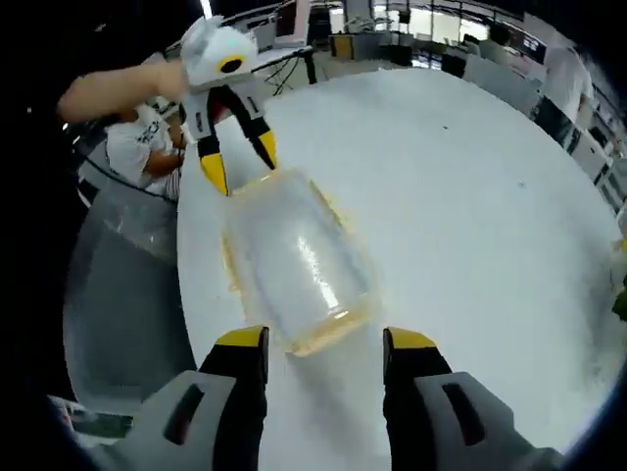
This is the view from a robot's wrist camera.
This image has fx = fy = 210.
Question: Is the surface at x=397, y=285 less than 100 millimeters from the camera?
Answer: nope

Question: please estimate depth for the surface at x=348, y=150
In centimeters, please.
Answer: About 34.6 centimeters from the camera.

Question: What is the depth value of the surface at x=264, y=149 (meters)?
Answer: 0.226 meters.

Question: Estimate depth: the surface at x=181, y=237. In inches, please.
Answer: 12.3 inches from the camera.

